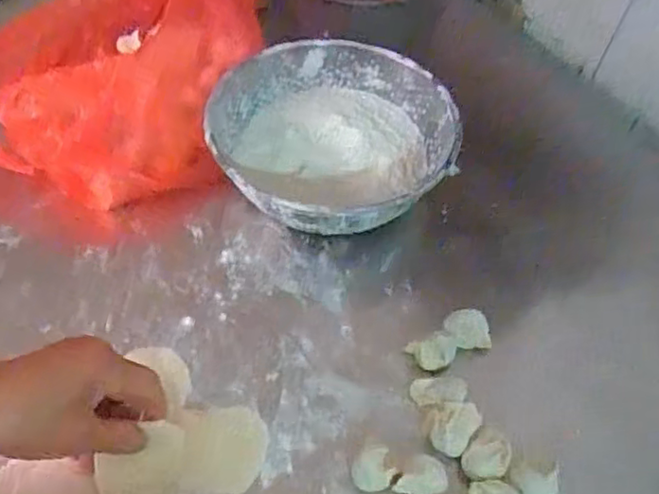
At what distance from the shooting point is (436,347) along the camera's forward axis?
1.697 ft

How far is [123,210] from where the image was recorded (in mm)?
603

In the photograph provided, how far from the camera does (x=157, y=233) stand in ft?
1.939

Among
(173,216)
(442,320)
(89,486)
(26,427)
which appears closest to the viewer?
(26,427)

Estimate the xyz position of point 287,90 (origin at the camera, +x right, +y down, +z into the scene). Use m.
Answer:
(-0.043, -0.159, 0.663)

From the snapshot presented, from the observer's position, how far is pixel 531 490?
1.503 ft

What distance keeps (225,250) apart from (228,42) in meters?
0.295

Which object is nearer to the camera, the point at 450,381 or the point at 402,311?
the point at 450,381

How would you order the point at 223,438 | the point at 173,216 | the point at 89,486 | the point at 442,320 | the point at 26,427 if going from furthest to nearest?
the point at 173,216 > the point at 442,320 > the point at 223,438 > the point at 89,486 > the point at 26,427

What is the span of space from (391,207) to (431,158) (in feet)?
0.301

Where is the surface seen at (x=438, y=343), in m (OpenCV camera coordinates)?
(0.087, 0.077, 0.518)

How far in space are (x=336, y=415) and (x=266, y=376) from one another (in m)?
0.065

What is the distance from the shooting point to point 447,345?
519 mm

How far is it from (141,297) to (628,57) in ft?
2.088

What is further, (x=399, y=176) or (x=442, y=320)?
(x=399, y=176)

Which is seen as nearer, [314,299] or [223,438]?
[223,438]

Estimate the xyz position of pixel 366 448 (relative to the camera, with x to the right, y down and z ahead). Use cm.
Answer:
(2.8, 15.1, 48.9)

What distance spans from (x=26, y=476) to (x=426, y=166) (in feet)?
1.355

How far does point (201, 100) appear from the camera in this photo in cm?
63.7

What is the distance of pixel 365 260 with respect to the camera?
588mm

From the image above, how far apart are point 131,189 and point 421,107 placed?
289mm

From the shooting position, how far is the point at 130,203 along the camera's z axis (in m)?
0.604

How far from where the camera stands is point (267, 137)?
25.01 inches
